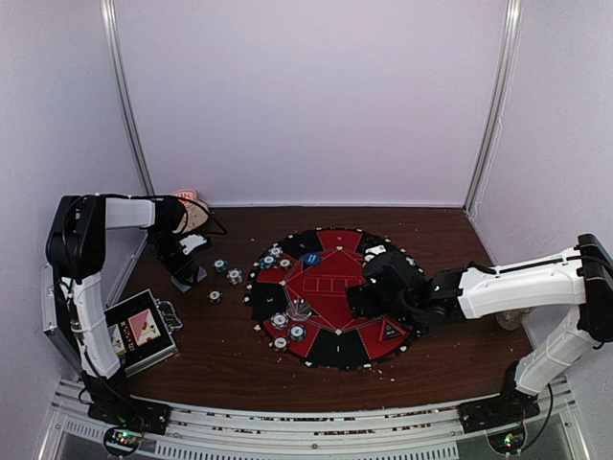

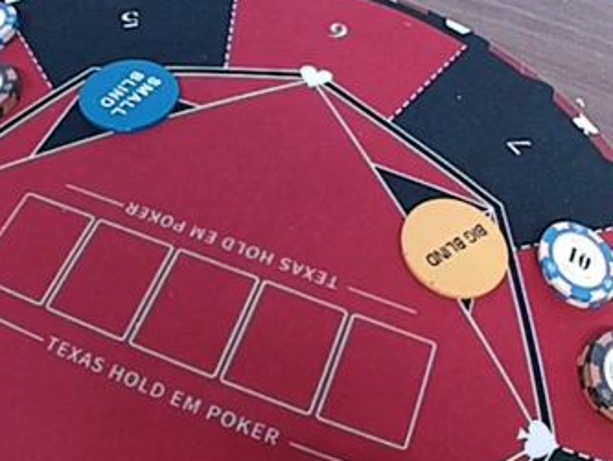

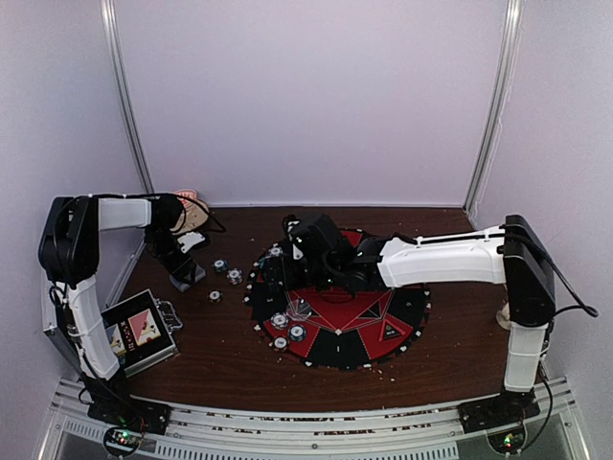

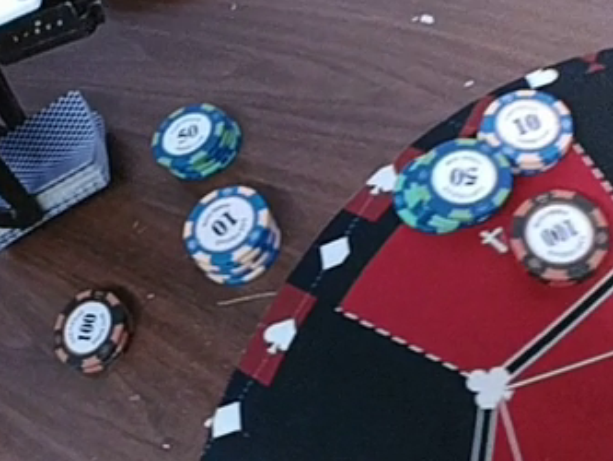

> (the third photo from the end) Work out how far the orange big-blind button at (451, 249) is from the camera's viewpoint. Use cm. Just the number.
26.1
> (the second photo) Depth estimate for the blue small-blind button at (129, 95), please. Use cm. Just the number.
28.9
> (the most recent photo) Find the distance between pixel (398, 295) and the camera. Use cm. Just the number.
25.1
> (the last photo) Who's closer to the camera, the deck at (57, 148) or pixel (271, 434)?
pixel (271, 434)
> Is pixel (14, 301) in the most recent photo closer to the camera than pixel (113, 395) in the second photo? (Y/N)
N
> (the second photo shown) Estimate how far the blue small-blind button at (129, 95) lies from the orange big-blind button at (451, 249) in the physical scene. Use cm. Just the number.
16.6
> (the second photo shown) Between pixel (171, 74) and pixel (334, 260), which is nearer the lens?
pixel (334, 260)
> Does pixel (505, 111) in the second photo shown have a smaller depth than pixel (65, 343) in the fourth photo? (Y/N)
N
